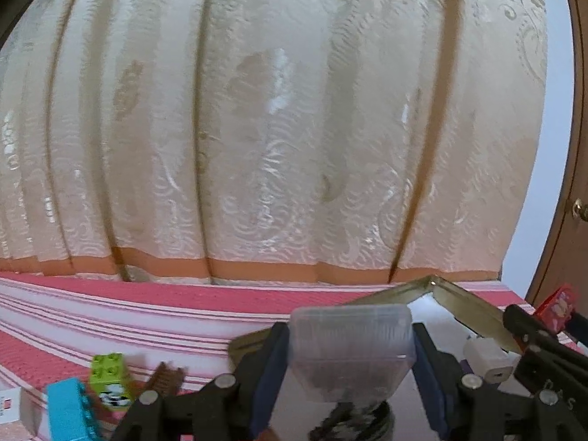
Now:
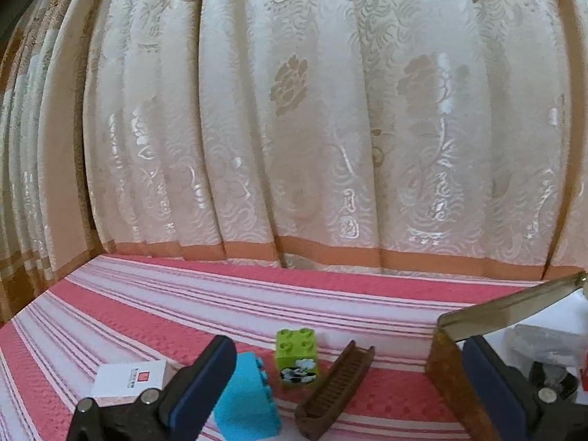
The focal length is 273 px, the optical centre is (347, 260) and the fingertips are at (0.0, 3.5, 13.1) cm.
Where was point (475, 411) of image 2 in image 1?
[273, 440]
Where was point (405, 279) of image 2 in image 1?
[232, 289]
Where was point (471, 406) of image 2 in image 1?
[268, 434]
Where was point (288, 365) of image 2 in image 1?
[103, 390]
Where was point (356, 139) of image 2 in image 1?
[176, 147]
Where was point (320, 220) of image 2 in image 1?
[148, 232]
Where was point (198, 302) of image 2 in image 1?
[47, 323]
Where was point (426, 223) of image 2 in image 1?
[248, 231]
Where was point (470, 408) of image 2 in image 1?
[268, 437]
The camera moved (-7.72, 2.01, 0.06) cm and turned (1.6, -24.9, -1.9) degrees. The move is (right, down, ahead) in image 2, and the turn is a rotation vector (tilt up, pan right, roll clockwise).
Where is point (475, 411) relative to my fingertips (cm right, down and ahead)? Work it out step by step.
In image 1: (273, 440)
Lens distortion: too large to triangulate
Depth by eye ≈ 14.8 cm
Right of the camera ≈ 8.6 cm
Down from the camera ≈ 10.2 cm
Offset = (right, down, depth) - fingertips = (8.6, 10.2, 14.8) - (0.0, 3.5, 13.1) = (8.6, 6.7, 1.7) cm
If I closed now, would that point be between the fingertips? no
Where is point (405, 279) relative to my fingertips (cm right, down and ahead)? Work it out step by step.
In image 1: (232, 289)
Lens distortion: too large to triangulate
Depth by eye ≈ 37.2 cm
Right of the camera = (x - centre x) * depth / focal length = (405 - 347) * 37.2 / 273 = 7.9 cm
Down from the camera = (y - centre y) * depth / focal length = (279 - 260) * 37.2 / 273 = 2.6 cm
Offset = (right, down, depth) - fingertips = (7.9, 2.6, 37.2) - (0.0, 3.5, 13.1) = (7.9, -0.9, 24.1) cm
If I closed now, would that point be between the fingertips? no
